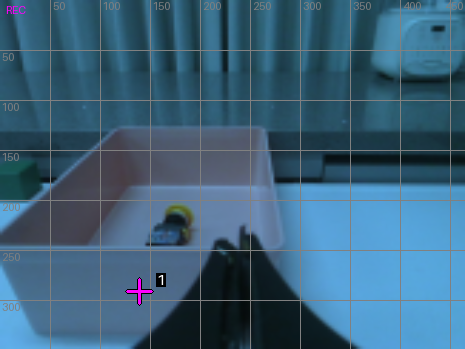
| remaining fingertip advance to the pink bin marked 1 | 5.8 inches |
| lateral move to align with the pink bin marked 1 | 3.2 inches left |
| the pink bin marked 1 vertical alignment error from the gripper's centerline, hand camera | 5.3 inches down |
